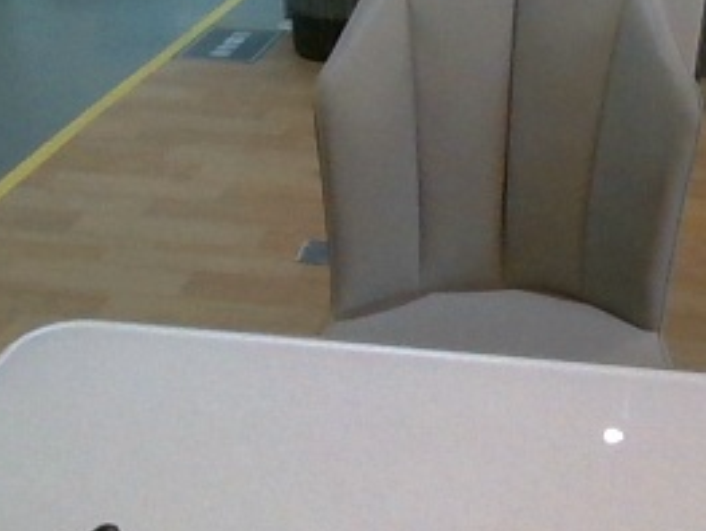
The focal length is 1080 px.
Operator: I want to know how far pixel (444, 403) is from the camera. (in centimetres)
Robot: About 74.5 cm
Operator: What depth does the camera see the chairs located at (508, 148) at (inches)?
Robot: About 56.0 in
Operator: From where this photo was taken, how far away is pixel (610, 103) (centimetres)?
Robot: About 133.2 cm
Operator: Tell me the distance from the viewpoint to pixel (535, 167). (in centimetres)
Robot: About 141.3 cm
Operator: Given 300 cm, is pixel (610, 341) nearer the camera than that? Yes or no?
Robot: Yes
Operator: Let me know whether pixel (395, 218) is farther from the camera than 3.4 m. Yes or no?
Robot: No
